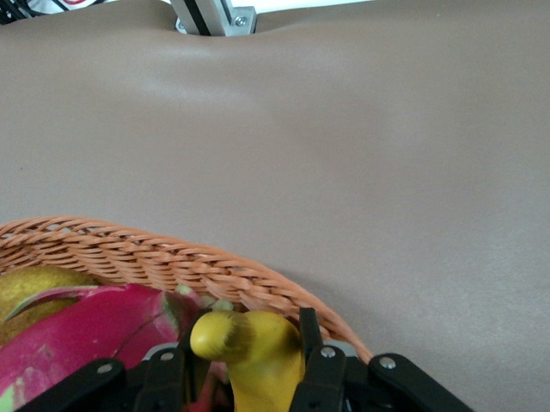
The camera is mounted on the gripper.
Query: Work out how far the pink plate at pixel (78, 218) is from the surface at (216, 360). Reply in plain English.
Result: There isn't a pink plate in this view.
